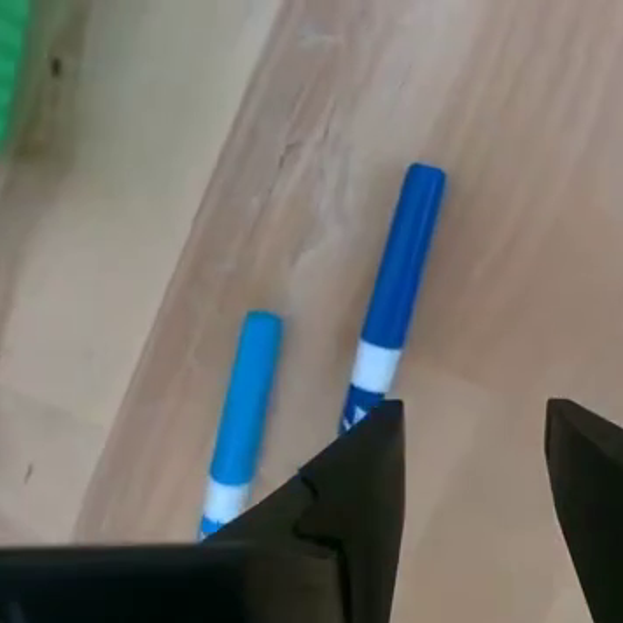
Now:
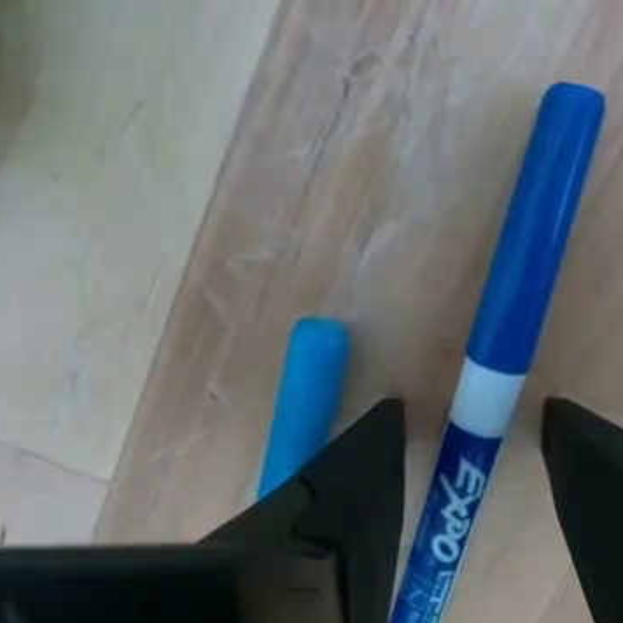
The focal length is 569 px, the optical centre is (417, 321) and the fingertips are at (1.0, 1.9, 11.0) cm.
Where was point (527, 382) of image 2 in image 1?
[403, 354]
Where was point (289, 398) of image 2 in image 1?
[241, 368]
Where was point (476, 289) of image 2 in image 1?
[368, 295]
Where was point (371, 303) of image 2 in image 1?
[300, 301]
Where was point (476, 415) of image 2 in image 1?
[368, 378]
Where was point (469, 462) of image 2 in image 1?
[361, 409]
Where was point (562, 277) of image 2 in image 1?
[427, 283]
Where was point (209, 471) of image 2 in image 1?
[182, 422]
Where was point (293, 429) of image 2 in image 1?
[244, 392]
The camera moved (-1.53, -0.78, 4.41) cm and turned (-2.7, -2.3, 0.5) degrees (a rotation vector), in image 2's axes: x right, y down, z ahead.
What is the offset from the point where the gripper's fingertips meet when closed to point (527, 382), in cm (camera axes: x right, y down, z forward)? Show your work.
Same point in image 1: (403, 354)
Lens distortion: small
Without the rotation = (403, 354) rotated by (2.7, 2.3, -0.5) degrees = (426, 327)
Disparity in x = 426 - 527 = -101 px
Pixels from centre = 426 - 417 = 9 px
Depth = (focal length * move right - pixels from centre * move ahead) / disparity = (569 * (-1.53) - 9 * 4.41) / (-101) = (-870.57 - 39.69) / (-101) = -910.26 / (-101) = 9.0 cm
Right of the camera = (x - centre x) * depth / focal length = (527 - 417) * 9.0 / 569 = 1.7 cm
Down from the camera = (y - centre y) * depth / focal length = (382 - 321) * 9.0 / 569 = 1.0 cm
Offset = (right, down, depth) - fingertips = (1.7, 1.0, 9.0) - (1.0, 1.9, 11.0) = (0.7, -0.9, -2.0) cm
Between the fingers? maybe
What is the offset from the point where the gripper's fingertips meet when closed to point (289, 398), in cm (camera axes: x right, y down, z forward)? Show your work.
Same point in image 1: (241, 368)
Lens distortion: small
Without the rotation = (241, 368) rotated by (2.7, 2.3, -0.5) degrees = (266, 342)
Disparity in y = 342 - 398 = -56 px
Pixels from centre = 342 - 321 = 21 px
Depth = (focal length * move down - pixels from centre * move ahead) / disparity = (569 * (-0.78) - 21 * 4.41) / (-56) = (-443.82 - 92.61) / (-56) = -536.43 / (-56) = 9.6 cm
Right of the camera = (x - centre x) * depth / focal length = (289 - 417) * 9.6 / 569 = -2.2 cm
Down from the camera = (y - centre y) * depth / focal length = (398 - 321) * 9.6 / 569 = 1.3 cm
Offset = (right, down, depth) - fingertips = (-2.2, 1.3, 9.6) - (1.0, 1.9, 11.0) = (-3.2, -0.6, -1.4) cm
Between the fingers? maybe
